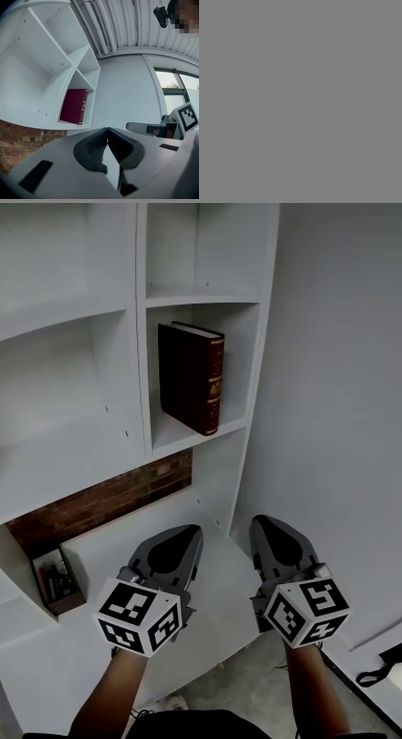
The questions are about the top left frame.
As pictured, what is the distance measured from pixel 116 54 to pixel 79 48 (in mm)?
999

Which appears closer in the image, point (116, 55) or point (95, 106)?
point (95, 106)

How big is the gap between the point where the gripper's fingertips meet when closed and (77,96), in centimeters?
31.8

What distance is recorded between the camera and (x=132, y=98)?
27.32 inches

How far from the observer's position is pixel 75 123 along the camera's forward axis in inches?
12.43

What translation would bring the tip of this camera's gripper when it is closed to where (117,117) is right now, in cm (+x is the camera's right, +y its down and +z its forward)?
(19.4, 17.6, 56.9)

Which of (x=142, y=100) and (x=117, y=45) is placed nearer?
(x=142, y=100)

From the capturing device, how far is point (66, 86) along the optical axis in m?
0.263

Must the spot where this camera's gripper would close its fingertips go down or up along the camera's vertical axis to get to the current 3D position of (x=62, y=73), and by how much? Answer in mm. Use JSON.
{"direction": "up", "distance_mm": 197}

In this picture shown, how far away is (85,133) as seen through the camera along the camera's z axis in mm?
82

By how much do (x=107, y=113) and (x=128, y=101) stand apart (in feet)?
1.072

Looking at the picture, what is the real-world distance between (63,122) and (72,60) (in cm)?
37.3

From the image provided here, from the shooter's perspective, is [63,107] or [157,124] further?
[63,107]

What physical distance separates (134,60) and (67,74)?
4.126 ft

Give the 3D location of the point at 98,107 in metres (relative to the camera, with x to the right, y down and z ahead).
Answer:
(-0.020, 0.119, 0.832)

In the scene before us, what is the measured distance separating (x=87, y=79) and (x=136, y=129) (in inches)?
25.13

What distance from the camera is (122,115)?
0.665 meters

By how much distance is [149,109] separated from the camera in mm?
554

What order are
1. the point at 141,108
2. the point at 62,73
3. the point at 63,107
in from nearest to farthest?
the point at 62,73
the point at 63,107
the point at 141,108

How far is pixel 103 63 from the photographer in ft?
3.904

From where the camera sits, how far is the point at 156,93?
57.8 centimetres

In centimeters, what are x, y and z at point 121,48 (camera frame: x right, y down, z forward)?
(46.9, -118.2, 101.2)

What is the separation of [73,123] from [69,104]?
11.9 centimetres

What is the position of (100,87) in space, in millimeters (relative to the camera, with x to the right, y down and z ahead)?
(14, -201, 952)

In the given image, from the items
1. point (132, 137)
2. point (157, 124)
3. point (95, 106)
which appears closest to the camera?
point (132, 137)

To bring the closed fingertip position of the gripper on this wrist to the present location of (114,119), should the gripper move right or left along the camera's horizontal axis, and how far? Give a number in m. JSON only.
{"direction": "right", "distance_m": 0.157}

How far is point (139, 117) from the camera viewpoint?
0.573 metres
